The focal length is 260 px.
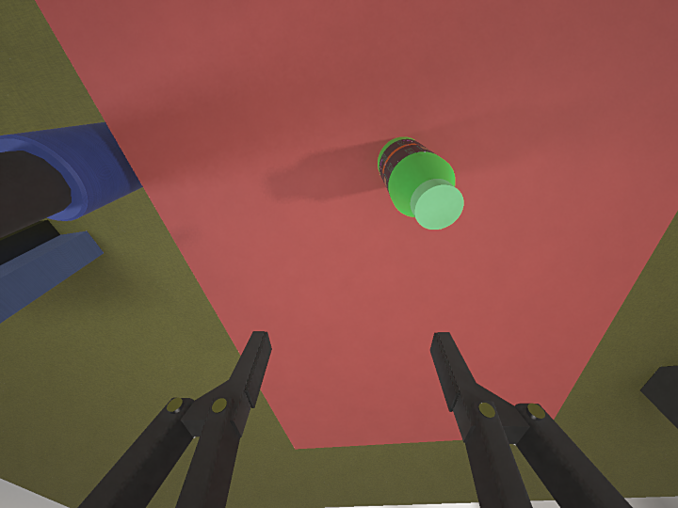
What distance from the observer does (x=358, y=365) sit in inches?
18.00

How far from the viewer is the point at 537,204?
291 millimetres

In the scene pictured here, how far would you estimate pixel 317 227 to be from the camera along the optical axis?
0.310 meters

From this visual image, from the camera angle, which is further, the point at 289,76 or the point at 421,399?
the point at 421,399

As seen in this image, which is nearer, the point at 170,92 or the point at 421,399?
the point at 170,92

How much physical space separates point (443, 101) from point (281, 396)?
0.556m

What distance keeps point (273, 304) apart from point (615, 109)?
437 mm

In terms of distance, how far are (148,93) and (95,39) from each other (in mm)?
49

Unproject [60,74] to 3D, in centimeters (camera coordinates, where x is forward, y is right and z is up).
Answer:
(85.9, -93.6, 60.4)

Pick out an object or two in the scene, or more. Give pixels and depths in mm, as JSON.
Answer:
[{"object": "bottle", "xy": [420, 182], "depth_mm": 169}]

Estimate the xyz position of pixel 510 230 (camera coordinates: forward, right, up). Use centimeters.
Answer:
(30.9, 20.8, 2.8)

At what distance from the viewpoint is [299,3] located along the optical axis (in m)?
0.203

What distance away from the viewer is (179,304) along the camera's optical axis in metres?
1.423

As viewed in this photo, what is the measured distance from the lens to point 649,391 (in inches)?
69.12

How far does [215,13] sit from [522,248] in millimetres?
399

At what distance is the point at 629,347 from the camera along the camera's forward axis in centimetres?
157.5

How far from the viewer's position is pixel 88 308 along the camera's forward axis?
1.447 metres

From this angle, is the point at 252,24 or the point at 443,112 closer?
the point at 252,24
